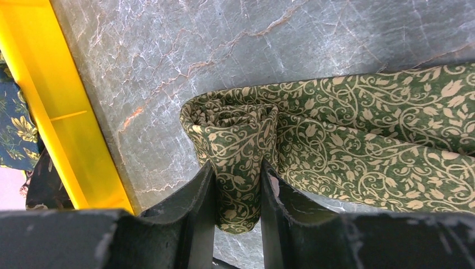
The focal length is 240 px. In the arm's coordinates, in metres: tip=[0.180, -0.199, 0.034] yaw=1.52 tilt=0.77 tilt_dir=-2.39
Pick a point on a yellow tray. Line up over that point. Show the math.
Yellow tray: pixel (33, 47)
Where the gripper would land: (260, 150)
Gap right in the picture ≈ -0.263 m
Gap up in the picture ≈ 0.066 m
Picture right, in the arm's axes = (cos(yaw), sin(yaw)) = (cos(1.52), sin(1.52)) = (0.051, 0.999)
Picture up, in the arm's axes = (-sin(yaw), cos(yaw)) = (-0.999, 0.051)
Move = gap right · picture right + gap up · picture up = -0.263 · (0.051, 0.999) + 0.066 · (-0.999, 0.051) = (-0.079, -0.259) m
Target = tip + move = (0.180, -0.199) + (-0.079, -0.259) = (0.101, -0.458) m
Distance to move = √((-0.079)² + (-0.259)²) = 0.271 m
Lined up already (within 0.02 m)? 0.271 ≥ 0.02, so no
